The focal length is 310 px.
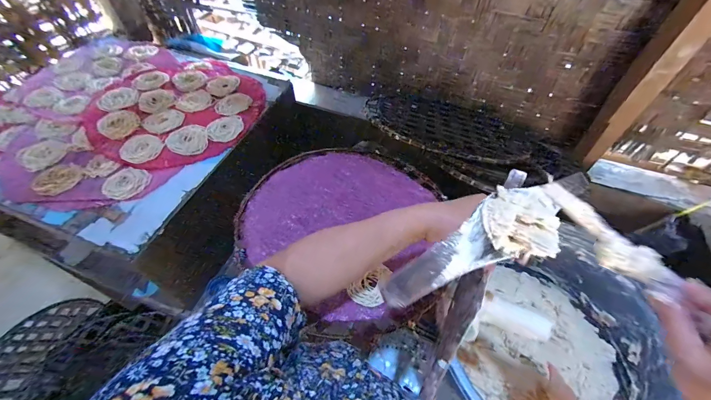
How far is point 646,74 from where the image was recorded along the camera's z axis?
58.9cm

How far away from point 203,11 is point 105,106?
1.921 feet

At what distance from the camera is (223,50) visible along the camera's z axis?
114.1cm

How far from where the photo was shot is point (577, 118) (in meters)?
0.771

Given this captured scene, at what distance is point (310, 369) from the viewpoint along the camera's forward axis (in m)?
0.301

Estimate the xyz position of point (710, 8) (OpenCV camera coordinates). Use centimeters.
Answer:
(54.4, -29.3, 48.1)

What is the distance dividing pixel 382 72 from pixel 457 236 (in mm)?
739

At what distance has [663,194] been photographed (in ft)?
2.493

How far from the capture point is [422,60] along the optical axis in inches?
32.72

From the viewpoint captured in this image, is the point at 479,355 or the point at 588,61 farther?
the point at 588,61

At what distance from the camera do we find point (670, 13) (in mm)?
565

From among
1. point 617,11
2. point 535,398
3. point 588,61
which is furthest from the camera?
point 588,61

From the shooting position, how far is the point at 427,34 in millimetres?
784

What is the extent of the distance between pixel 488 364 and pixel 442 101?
643 mm

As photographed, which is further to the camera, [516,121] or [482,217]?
[516,121]

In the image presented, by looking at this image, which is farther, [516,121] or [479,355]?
[516,121]

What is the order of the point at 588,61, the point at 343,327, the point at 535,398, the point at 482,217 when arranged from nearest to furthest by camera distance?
the point at 482,217, the point at 343,327, the point at 535,398, the point at 588,61

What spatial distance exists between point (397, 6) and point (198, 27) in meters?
0.752

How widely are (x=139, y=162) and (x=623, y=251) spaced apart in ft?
2.410

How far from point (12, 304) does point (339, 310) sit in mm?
1113

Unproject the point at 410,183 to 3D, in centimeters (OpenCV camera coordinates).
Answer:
(11.2, -3.3, 64.4)

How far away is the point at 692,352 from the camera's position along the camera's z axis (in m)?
0.257

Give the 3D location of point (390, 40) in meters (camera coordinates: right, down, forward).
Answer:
(0.094, -0.424, 0.837)
